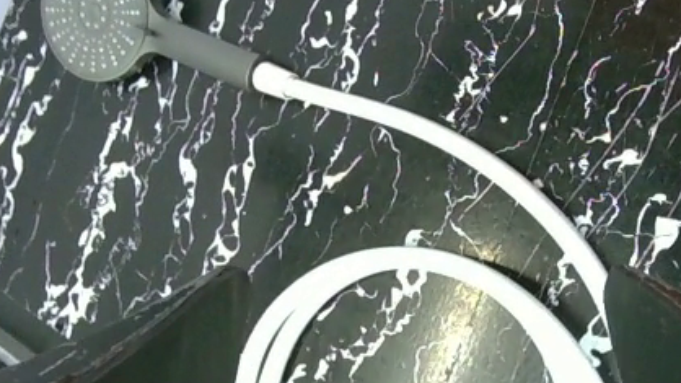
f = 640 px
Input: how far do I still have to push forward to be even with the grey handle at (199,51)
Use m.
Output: 0.328
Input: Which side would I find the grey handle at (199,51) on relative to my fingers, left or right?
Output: left
